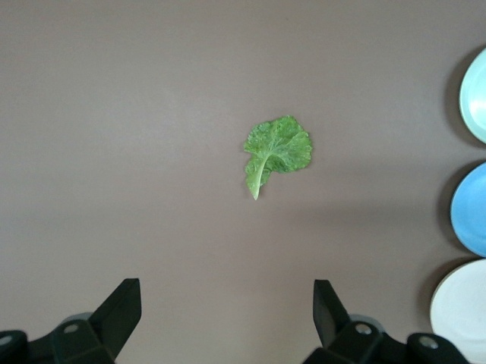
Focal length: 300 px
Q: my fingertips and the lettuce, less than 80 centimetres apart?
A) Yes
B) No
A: A) Yes
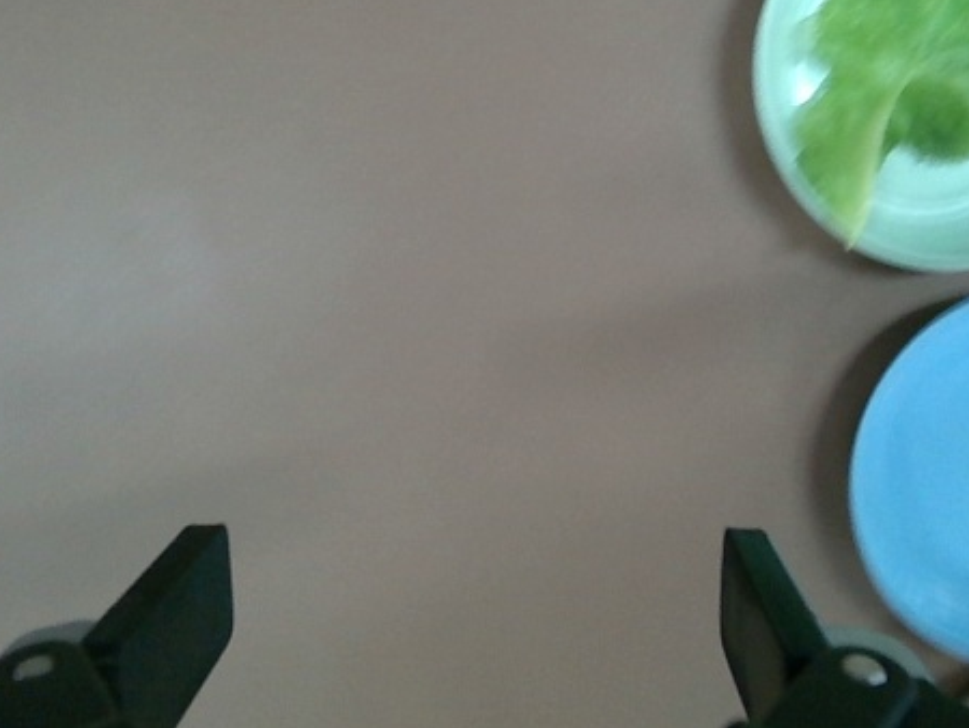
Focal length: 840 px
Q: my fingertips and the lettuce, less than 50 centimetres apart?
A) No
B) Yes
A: B) Yes
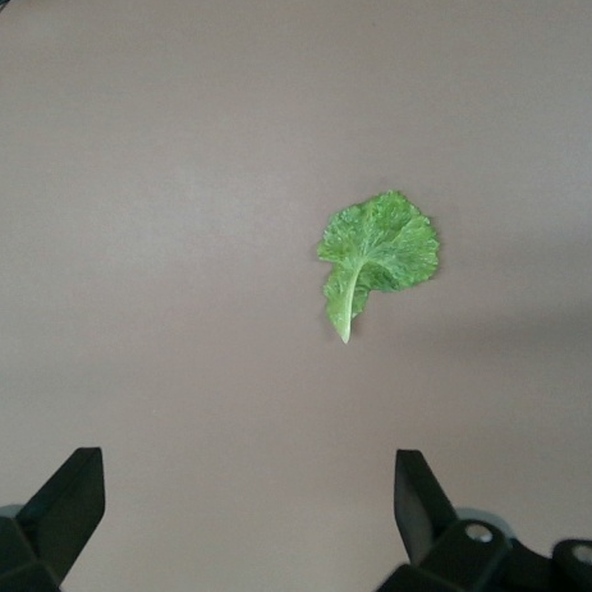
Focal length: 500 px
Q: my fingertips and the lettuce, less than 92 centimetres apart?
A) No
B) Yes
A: B) Yes
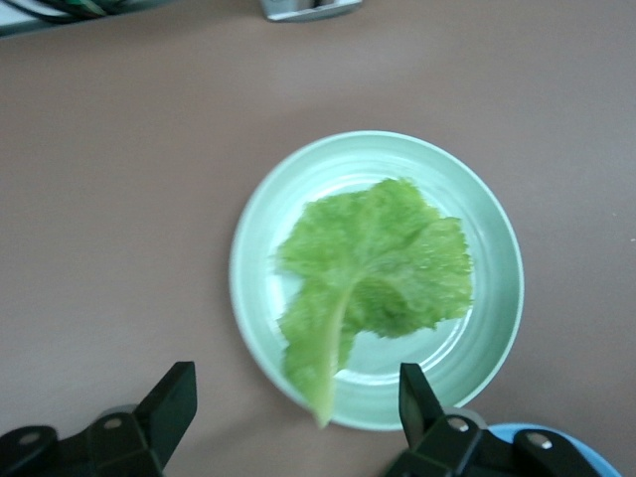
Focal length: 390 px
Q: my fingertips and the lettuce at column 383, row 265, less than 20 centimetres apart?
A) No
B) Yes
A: B) Yes
